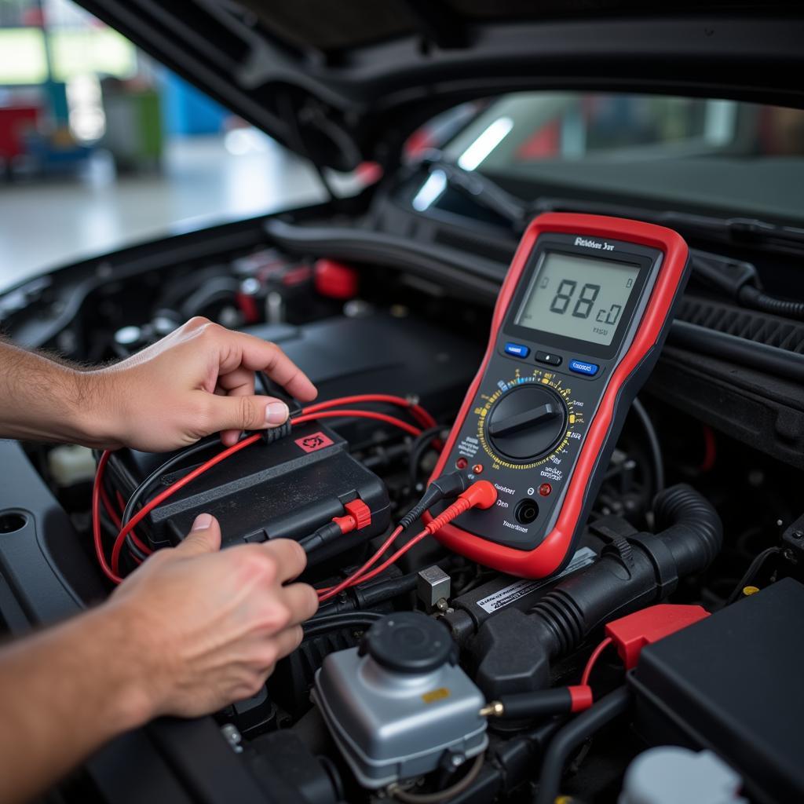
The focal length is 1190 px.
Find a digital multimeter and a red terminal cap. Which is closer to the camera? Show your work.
Digital multimeter: at (558, 383), depth ≈ 64.6 cm
Red terminal cap: at (649, 628), depth ≈ 56.4 cm
Compare the depths: 56.4 < 64.6
Answer: red terminal cap
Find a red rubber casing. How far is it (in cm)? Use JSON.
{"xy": [609, 399], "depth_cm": 62.2}
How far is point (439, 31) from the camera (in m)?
0.852
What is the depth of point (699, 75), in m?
0.752
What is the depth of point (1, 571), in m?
0.608
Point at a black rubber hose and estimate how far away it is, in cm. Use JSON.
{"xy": [597, 596], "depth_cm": 58.6}
